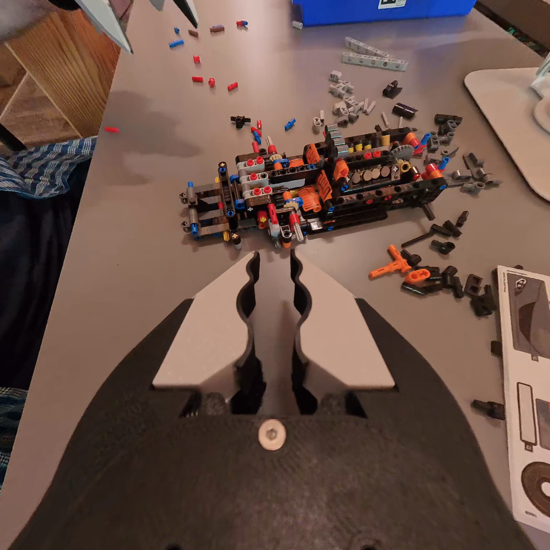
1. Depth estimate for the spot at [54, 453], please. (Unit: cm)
13.9 centimeters.
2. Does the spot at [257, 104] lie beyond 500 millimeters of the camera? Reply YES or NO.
NO.
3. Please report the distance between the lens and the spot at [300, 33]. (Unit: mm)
368 millimeters.
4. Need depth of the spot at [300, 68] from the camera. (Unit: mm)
322 millimeters.
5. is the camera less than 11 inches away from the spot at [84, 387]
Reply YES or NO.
YES.
